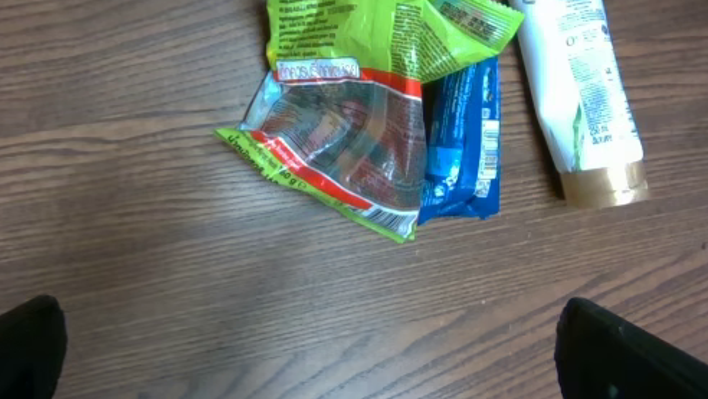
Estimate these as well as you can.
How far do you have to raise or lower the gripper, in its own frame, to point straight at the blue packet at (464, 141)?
Down: 4.2 cm.
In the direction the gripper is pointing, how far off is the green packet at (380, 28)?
18.1 cm.
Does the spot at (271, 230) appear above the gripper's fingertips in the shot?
Yes.
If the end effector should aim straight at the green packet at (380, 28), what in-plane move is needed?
Right: 4.1 cm; up: 2.5 cm.
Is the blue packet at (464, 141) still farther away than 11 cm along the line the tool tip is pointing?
Yes.
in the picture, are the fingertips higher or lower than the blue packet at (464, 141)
Lower.
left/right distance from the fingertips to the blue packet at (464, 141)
Right: 9.6 cm.
